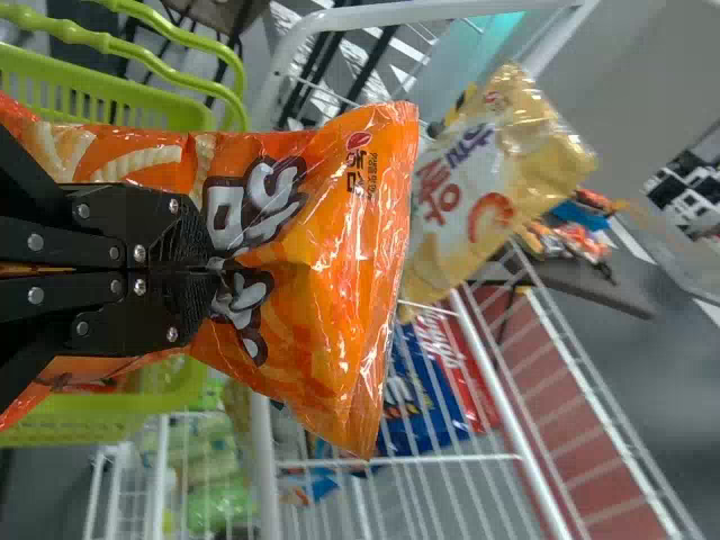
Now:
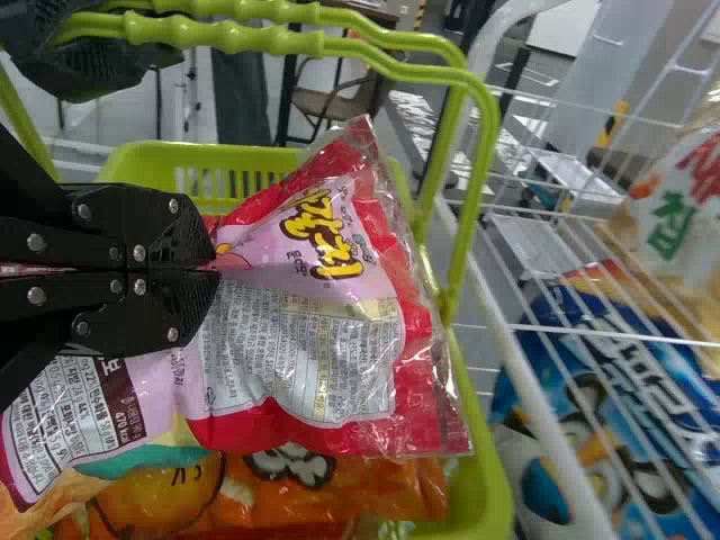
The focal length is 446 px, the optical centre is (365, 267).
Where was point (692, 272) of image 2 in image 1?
[406, 251]
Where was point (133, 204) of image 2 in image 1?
on the gripper
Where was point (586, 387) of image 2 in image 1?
hidden
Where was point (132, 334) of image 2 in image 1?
on the gripper
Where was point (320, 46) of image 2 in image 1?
[107, 47]
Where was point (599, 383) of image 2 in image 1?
hidden
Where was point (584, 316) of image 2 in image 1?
hidden
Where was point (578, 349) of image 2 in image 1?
hidden
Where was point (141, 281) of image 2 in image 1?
on the gripper
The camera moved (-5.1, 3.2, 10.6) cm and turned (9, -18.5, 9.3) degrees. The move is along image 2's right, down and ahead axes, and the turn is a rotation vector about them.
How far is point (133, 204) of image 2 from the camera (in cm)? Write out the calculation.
Match in image 1: it moves with the camera, so can't triangulate
Estimated depth: about 13.3 cm
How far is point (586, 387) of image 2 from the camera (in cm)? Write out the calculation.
Match in image 1: hidden, so can't triangulate
Estimated depth: about 36.5 cm
